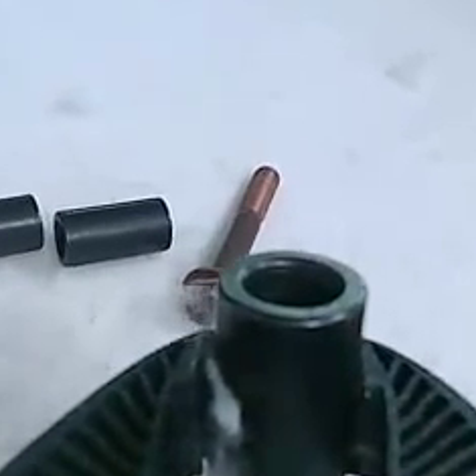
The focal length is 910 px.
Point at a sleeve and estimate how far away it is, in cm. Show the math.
Position in the image: (284, 418)
Opposite edges: (210, 400), (362, 403)
Apparent size = sqrt((362 - 210)^2 + (403 - 400)^2) = 152 px
Real size ≈ 2.0 cm
Depth = focal length * real size / apparent size = 910 * 2.0 / 152 = 12.0 cm
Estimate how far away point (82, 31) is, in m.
0.368
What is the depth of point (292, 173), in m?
0.335
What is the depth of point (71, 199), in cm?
30.2
